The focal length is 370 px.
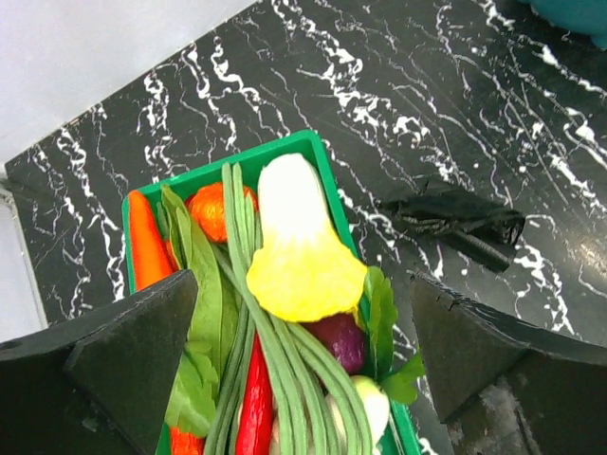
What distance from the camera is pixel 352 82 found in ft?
1.618

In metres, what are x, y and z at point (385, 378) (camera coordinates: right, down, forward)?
(0.071, 0.129, 0.322)

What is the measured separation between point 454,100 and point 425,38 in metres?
0.104

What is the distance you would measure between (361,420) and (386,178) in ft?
0.873

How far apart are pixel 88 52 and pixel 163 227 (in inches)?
11.57

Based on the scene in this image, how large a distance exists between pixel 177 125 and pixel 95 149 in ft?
0.449

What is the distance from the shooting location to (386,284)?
326mm

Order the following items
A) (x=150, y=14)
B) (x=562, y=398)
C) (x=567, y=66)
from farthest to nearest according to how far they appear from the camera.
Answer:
1. (x=150, y=14)
2. (x=567, y=66)
3. (x=562, y=398)

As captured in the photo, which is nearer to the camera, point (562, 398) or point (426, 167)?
point (562, 398)

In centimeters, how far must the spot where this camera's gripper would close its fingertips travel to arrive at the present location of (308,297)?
15.7

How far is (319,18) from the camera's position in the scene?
0.537 m

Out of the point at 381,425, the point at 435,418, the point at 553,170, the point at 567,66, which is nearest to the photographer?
the point at 381,425

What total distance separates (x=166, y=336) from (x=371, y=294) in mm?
241

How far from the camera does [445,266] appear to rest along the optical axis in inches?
15.74

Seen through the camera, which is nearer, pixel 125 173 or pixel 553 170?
pixel 553 170

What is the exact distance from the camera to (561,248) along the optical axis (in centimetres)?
38.0

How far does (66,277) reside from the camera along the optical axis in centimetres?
49.7

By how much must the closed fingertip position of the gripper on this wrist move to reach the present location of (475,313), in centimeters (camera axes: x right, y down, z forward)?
(4.7, 0.3, -5.2)

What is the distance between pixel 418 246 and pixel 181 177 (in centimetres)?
28.2

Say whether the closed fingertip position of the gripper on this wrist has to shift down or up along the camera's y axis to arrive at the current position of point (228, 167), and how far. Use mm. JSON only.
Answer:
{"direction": "up", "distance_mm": 90}

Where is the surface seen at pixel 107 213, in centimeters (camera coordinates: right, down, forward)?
(-27.6, -2.4, 51.4)

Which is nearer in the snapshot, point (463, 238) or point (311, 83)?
point (463, 238)

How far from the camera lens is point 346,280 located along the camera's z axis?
316 mm

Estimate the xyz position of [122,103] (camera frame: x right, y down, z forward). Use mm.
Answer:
(-283, -197, 569)

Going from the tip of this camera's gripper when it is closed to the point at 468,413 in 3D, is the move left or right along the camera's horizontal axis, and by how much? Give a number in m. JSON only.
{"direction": "right", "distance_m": 0.045}

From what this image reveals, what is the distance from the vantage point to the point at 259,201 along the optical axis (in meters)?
0.405

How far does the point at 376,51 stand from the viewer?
500 millimetres
